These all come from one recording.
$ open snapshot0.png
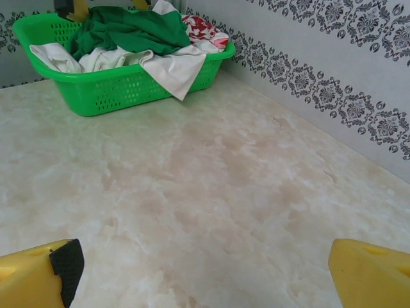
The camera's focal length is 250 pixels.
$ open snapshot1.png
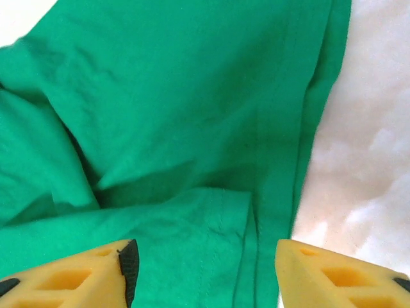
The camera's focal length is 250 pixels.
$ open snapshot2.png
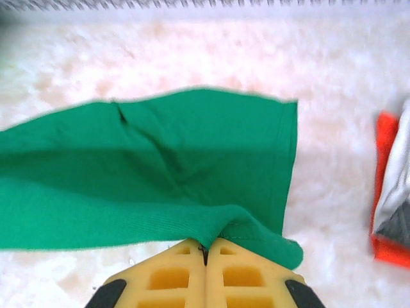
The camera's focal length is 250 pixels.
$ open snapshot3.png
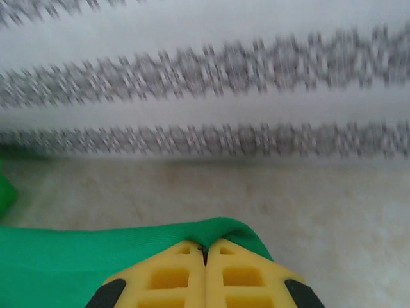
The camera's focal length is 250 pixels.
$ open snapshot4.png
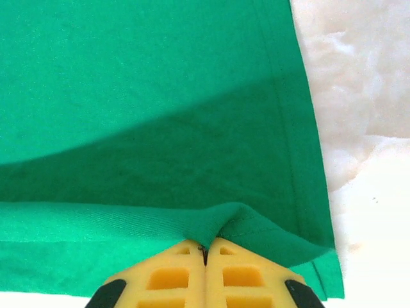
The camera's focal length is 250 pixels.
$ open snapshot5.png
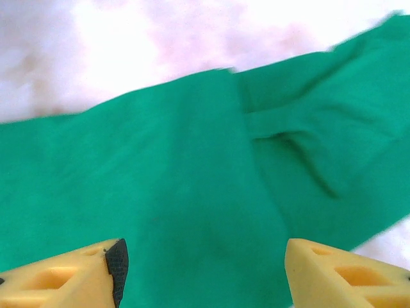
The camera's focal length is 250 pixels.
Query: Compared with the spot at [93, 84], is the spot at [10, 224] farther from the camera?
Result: no
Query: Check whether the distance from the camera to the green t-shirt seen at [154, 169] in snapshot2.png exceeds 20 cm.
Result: yes
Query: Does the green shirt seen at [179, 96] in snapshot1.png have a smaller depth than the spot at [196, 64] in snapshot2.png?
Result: yes
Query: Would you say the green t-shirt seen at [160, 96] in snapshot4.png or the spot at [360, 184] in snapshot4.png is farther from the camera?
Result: the green t-shirt seen at [160, 96] in snapshot4.png
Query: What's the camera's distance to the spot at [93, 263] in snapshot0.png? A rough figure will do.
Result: 27 cm
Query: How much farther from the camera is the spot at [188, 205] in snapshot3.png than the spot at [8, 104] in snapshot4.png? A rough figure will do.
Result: 22 cm
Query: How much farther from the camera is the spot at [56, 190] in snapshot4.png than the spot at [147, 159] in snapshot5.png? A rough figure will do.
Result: 5 cm
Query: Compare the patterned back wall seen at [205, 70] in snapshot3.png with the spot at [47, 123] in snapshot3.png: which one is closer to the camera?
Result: the patterned back wall seen at [205, 70] in snapshot3.png
